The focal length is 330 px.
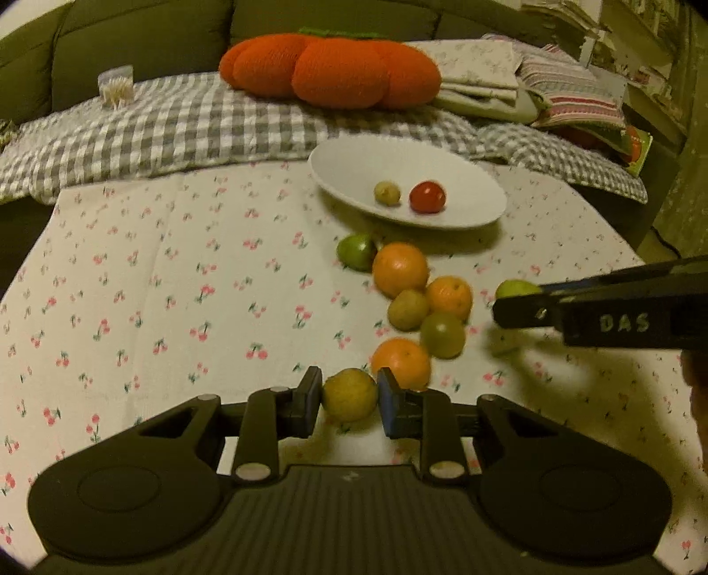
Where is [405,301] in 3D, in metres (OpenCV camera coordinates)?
(0.037, 0.003, 0.215)

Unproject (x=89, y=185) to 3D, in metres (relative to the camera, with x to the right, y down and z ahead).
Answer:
(-0.328, -0.141, 0.303)

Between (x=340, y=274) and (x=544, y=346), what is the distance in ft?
0.563

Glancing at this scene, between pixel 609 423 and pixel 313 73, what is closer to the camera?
pixel 609 423

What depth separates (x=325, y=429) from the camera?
0.556 feet

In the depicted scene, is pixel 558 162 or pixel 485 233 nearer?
pixel 485 233

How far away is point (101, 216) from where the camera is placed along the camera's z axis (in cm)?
28.2

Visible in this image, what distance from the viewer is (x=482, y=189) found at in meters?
0.335

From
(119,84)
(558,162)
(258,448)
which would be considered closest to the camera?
(258,448)

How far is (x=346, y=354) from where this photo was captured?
20.4 centimetres

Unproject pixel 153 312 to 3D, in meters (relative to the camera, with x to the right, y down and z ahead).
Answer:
(-0.141, 0.011, 0.209)

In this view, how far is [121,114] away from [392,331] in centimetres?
48.1

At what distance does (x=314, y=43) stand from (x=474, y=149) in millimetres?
280

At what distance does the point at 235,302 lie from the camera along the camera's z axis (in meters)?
0.226

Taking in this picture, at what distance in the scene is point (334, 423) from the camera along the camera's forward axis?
0.566 feet

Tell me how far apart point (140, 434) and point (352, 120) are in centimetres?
44.3

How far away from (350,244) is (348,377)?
0.130 metres

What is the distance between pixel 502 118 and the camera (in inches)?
22.13

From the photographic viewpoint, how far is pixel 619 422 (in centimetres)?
17.6

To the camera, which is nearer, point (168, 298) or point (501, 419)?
point (501, 419)

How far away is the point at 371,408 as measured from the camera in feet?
0.463

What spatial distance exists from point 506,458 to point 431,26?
3.435ft

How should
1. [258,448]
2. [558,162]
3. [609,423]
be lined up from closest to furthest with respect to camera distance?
[258,448]
[609,423]
[558,162]
